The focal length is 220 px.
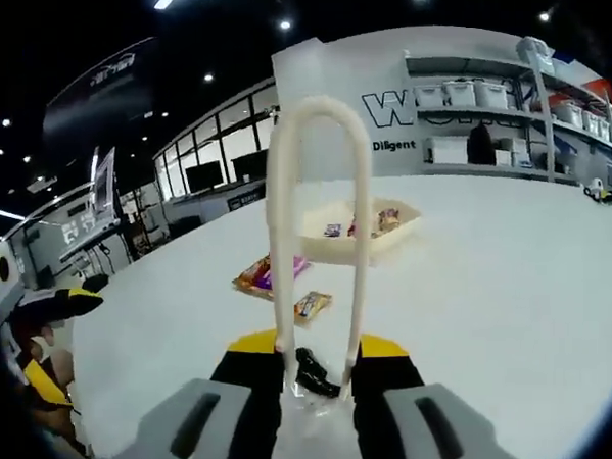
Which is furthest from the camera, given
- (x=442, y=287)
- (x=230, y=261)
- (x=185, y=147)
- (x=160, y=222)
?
(x=185, y=147)

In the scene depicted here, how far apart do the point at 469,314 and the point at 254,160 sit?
3614mm

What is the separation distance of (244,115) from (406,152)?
2.842m

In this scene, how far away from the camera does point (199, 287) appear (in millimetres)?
280

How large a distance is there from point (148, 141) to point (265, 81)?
11.356 feet

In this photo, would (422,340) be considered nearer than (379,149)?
Yes

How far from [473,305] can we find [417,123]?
1.914 m

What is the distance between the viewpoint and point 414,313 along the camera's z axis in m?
0.162

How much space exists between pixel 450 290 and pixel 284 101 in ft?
9.326

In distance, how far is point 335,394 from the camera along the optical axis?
106mm

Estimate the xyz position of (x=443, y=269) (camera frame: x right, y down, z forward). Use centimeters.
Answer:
(15.8, 4.6, 20.8)

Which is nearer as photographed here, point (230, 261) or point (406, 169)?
point (230, 261)

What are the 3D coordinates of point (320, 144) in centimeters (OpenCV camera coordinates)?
(17.5, -108.3, 257.3)

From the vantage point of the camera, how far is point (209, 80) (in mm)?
2868

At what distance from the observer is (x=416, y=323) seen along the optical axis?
150 millimetres

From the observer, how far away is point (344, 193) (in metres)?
0.733

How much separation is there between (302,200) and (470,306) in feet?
2.085

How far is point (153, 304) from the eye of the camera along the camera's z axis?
0.247 metres

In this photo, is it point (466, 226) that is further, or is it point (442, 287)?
point (466, 226)

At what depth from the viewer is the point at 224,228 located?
0.566 metres

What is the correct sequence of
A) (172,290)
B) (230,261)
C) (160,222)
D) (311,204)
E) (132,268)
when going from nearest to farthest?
(172,290)
(230,261)
(132,268)
(311,204)
(160,222)

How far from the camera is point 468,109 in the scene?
1.232m

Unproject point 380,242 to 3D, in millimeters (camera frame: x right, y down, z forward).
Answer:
(90, 15, 249)
